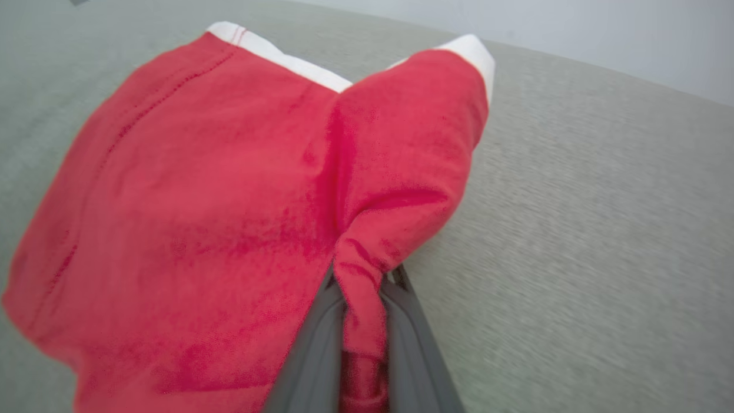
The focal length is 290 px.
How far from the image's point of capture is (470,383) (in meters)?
0.103

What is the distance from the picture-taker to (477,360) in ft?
0.351

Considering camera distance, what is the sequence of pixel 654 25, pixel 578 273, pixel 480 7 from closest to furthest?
pixel 578 273 → pixel 654 25 → pixel 480 7

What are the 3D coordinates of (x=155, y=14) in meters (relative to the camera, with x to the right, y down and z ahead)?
(-0.258, -0.234, 0.350)

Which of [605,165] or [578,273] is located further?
[605,165]

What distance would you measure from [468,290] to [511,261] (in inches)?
1.01

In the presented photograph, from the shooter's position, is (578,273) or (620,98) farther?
(620,98)

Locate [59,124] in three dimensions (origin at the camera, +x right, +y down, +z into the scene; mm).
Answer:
(-240, -65, 216)

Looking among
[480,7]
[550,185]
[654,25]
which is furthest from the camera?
[480,7]

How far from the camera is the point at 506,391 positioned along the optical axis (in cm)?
10.0

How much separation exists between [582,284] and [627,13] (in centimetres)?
48.4

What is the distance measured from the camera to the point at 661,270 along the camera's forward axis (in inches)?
4.86

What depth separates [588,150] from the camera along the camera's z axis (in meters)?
0.170

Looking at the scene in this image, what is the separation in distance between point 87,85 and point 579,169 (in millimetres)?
386

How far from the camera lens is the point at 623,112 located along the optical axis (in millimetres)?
196

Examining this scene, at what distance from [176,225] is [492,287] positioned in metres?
0.143

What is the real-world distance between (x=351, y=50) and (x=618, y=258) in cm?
24.1

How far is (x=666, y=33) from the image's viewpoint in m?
0.379

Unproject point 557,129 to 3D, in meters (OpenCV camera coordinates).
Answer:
(0.120, -0.049, 0.182)

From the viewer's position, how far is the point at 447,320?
11.6cm

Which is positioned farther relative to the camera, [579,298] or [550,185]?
[550,185]

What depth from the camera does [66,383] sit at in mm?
115

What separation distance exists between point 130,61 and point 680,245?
425 millimetres
